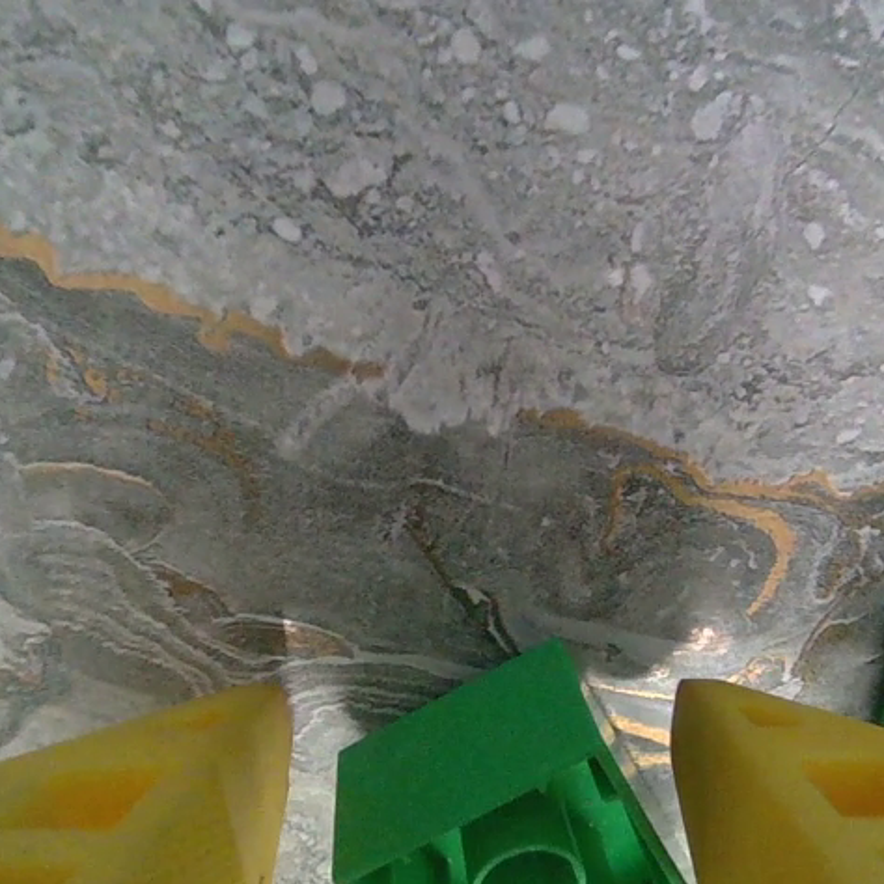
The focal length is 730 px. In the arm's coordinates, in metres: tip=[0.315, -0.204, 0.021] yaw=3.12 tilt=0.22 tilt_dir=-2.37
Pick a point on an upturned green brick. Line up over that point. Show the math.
Upturned green brick: pixel (487, 773)
Going straight down, the gripper lands at: (478, 723)
Offset right in the image ≈ -0.001 m
Offset up in the image ≈ 0.004 m
Image right, in the arm's axes = (cos(yaw), sin(yaw)) = (cos(3.12), sin(3.12)) = (-1.000, 0.022)
Image up, in the arm's axes = (-sin(yaw), cos(yaw)) = (-0.022, -1.000)
Move = offset right · image right + offset up · image up = -0.001 · (-1.000, 0.022) + 0.004 · (-0.022, -1.000) = (0.001, -0.004) m
New position = tip + move = (0.315, -0.204) + (0.001, -0.004) = (0.316, -0.208) m
Length of the move = √(0.001² + (-0.004)²) = 0.004 m
Lined up already (within 0.02 m)? 0.004 < 0.02, so yes
